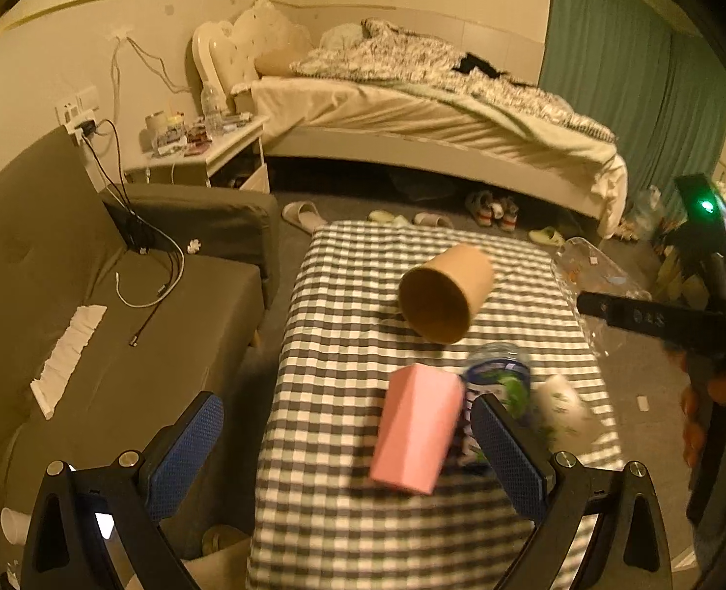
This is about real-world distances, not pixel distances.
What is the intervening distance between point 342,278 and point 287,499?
0.255 metres

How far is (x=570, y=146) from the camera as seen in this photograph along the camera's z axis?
0.970m

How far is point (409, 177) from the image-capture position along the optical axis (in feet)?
5.123

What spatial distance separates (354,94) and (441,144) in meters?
0.418

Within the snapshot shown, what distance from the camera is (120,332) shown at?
1.662 ft

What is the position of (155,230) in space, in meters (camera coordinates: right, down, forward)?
(-0.560, -0.183, 0.669)

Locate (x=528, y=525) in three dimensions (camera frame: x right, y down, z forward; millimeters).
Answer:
(160, 210, 188)

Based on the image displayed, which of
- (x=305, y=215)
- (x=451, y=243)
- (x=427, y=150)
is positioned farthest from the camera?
(x=305, y=215)

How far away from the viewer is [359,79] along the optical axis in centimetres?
105.1

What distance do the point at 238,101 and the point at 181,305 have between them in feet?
3.479

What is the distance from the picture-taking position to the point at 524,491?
0.063 m

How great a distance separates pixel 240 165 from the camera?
3.640 ft

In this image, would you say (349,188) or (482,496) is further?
(349,188)

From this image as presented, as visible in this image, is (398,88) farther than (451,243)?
Yes

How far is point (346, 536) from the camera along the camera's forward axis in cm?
18.5

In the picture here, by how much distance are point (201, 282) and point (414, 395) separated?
587 mm

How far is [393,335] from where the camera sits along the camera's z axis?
0.322m

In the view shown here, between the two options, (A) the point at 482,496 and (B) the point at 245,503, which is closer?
(A) the point at 482,496

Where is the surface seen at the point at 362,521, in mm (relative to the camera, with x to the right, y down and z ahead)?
(3, 183, 195)

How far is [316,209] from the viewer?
1376 millimetres

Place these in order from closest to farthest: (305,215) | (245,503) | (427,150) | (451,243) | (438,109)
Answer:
(451,243), (245,503), (438,109), (427,150), (305,215)

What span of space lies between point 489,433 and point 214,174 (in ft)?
3.489

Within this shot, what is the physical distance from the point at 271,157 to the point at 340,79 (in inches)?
22.91
